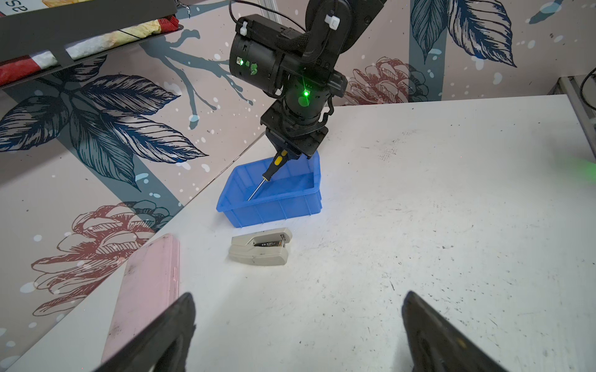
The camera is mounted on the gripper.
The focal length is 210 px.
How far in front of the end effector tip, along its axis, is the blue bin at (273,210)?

10.1 inches

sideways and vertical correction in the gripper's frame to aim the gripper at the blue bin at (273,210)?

1.5 inches left, 4.9 inches down

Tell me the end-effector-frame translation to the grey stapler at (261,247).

2.1 inches left, 5.7 inches down, 7.5 inches forward

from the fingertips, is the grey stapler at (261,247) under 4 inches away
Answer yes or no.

no

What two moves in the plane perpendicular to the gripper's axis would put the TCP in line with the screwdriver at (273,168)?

1.5 inches left, 2.7 inches down

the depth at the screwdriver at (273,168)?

15.8 inches

